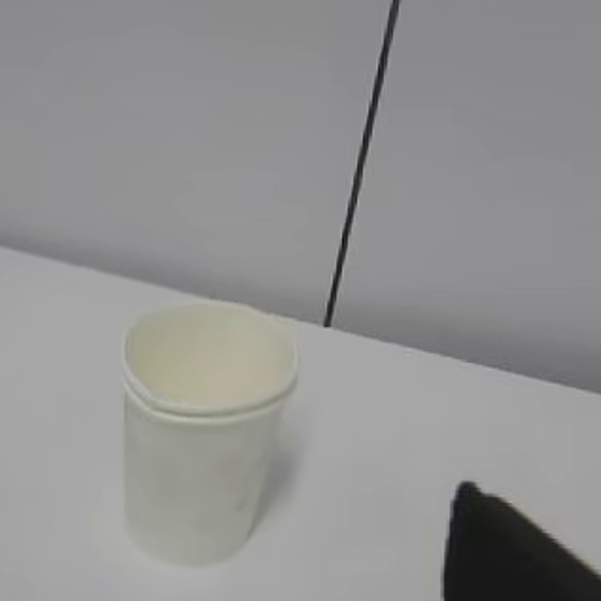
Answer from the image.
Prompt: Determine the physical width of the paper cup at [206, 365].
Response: 0.057 m

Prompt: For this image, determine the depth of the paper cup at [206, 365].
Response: 0.388 m

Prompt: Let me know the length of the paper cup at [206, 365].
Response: 0.106 m

